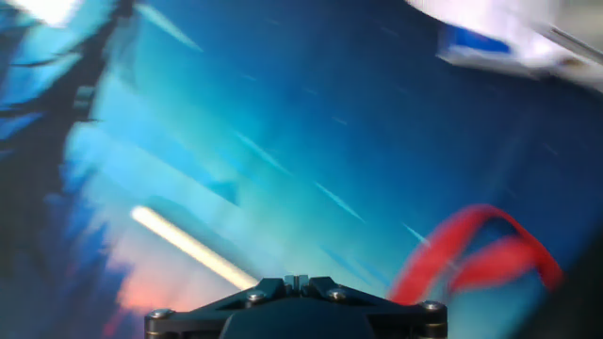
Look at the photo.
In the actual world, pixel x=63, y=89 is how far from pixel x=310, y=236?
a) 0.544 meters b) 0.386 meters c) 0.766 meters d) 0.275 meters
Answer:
d
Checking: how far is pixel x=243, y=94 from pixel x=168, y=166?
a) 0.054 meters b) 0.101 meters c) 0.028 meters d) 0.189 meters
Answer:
b
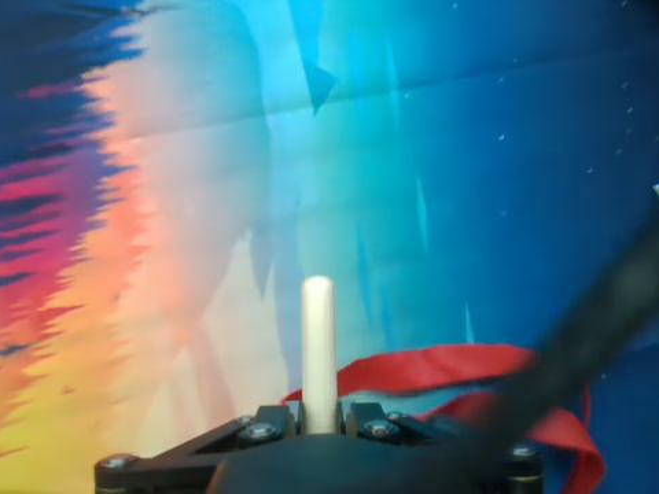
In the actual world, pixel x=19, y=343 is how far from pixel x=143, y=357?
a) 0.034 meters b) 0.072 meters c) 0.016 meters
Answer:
b
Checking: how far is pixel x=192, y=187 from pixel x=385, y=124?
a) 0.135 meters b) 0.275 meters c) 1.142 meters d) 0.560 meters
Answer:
a
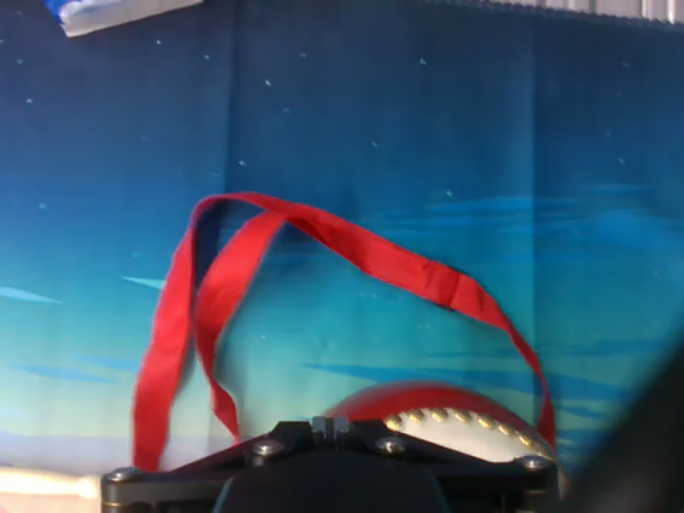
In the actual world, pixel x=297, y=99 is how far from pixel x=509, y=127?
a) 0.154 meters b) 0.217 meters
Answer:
a
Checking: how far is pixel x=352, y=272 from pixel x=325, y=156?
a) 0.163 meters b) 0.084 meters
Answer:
b
